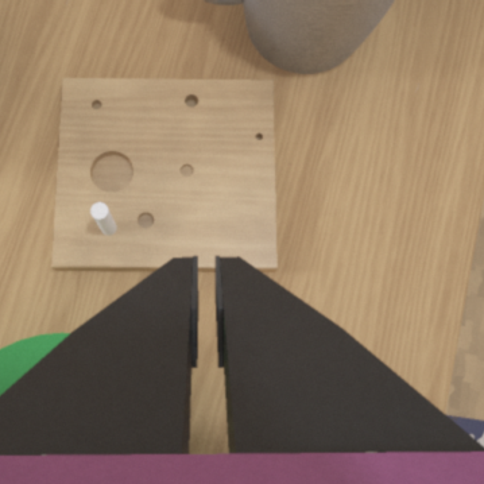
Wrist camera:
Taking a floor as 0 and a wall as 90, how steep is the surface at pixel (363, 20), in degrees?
86 degrees
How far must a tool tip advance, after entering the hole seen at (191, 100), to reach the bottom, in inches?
0.3 inches
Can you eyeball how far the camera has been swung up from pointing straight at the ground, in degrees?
13 degrees
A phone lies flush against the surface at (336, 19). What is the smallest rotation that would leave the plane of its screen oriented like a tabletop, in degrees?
88 degrees
